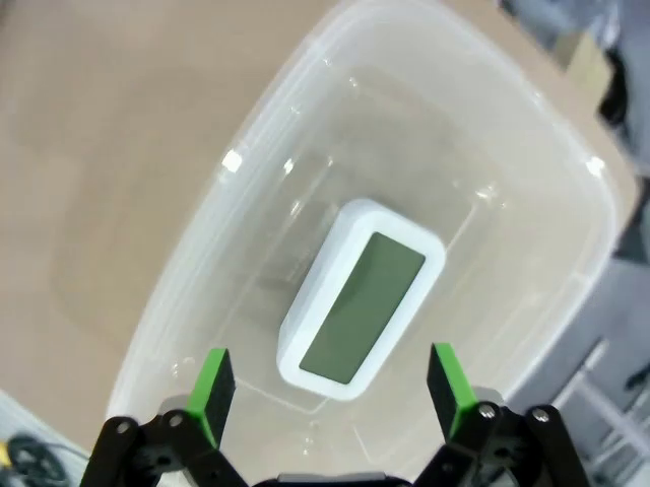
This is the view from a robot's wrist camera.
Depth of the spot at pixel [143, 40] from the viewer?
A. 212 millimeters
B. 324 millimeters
A
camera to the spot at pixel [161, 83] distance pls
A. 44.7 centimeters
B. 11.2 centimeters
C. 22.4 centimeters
C
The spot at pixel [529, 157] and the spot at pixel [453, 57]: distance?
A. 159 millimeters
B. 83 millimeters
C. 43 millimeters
B
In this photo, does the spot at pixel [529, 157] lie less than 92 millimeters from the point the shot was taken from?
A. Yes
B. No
B
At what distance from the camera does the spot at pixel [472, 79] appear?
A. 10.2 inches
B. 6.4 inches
B
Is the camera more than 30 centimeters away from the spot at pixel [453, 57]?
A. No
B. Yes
A
